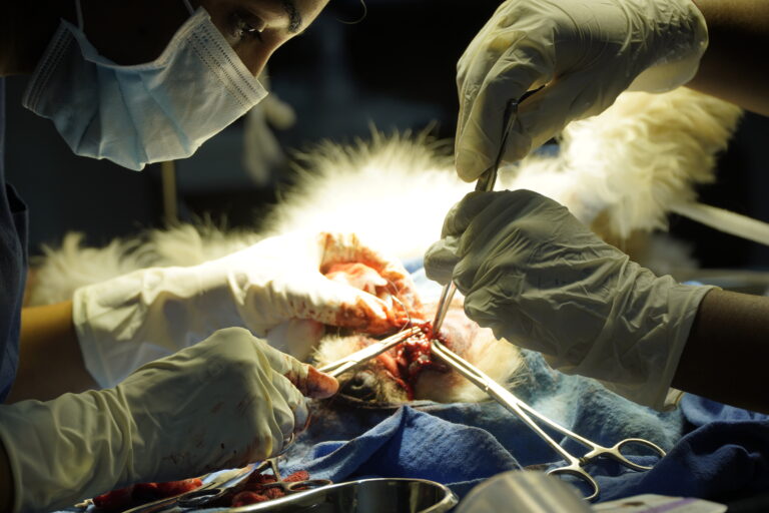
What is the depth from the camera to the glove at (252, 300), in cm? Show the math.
Edge pixels: (82, 350), (405, 270)
Real span across the view ≈ 23.0 cm
Span in pixels = √((405 − 82)² + (350 − 270)²) = 333 px
Focal length ≈ 2260 px
Depth = focal length × real span / span in pixels = 2260 × 23.0 / 333 = 156.1 cm
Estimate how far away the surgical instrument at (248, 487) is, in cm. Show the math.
Edge pixels: (179, 506), (305, 470)
Real span across the view ≈ 8.2 cm
Span in pixels = √((305 − 179)² + (506 − 470)²) = 131 px
Depth = focal length × real span / span in pixels = 2260 × 8.2 / 131 = 141.5 cm
